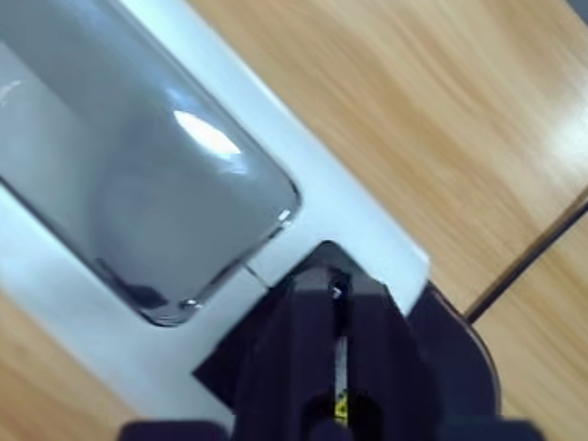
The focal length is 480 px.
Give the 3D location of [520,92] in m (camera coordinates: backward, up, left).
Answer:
(-0.390, 0.099, -0.176)

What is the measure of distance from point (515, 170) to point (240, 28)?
0.23m

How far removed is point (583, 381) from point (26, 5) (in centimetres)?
39.8

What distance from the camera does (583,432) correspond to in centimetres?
33.7

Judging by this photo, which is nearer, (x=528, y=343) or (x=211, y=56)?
(x=211, y=56)

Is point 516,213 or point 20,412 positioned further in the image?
point 516,213

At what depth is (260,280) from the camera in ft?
0.40

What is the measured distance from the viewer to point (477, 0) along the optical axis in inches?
15.81

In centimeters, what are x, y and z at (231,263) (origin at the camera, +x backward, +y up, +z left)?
(-12.1, -1.1, 1.5)

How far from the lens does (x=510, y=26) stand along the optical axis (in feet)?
1.31

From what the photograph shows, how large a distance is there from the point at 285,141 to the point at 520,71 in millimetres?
327

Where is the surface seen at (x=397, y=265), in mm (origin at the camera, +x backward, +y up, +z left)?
(-135, -12, -29)

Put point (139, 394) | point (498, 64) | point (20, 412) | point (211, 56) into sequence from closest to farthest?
point (139, 394) < point (211, 56) < point (20, 412) < point (498, 64)

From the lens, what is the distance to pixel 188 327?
118 millimetres

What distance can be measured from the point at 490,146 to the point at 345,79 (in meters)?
0.12

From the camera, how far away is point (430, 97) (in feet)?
1.25

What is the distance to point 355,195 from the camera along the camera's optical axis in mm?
140

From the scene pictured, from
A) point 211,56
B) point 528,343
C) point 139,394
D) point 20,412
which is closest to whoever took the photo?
point 139,394

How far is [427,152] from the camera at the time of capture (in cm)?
37.1

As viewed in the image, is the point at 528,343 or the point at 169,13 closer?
the point at 169,13

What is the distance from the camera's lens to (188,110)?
130 millimetres

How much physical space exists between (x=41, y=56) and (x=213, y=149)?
0.148ft
